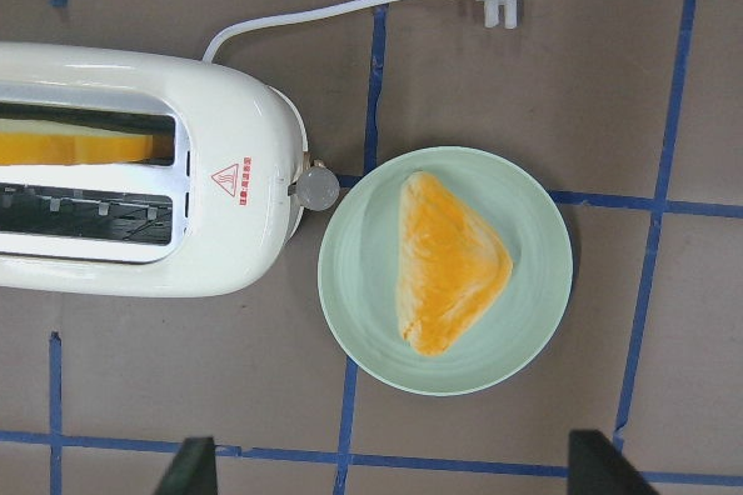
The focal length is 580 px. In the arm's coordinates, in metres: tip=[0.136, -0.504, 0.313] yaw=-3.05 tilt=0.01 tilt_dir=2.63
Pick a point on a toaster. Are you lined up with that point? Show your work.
Toaster: pixel (190, 218)
Spot straight below the gripper: (357, 269)
Offset right in the image ≈ -0.092 m
Offset up in the image ≈ 0.055 m
Image right, in the arm's axes = (cos(yaw), sin(yaw)) = (cos(-3.05), sin(-3.05)) = (-0.996, -0.091)
Image up, in the arm's axes = (-sin(yaw), cos(yaw)) = (0.091, -0.996)
Move = offset right · image right + offset up · image up = -0.092 · (-0.996, -0.091) + 0.055 · (0.091, -0.996) = (0.097, -0.046) m
Goal = tip + move = (0.136, -0.504) + (0.097, -0.046) = (0.233, -0.550) m
Distance to move = √(0.097² + (-0.046)²) = 0.107 m
Lined up (within 0.02 m)? 0.107 ≥ 0.02, so no
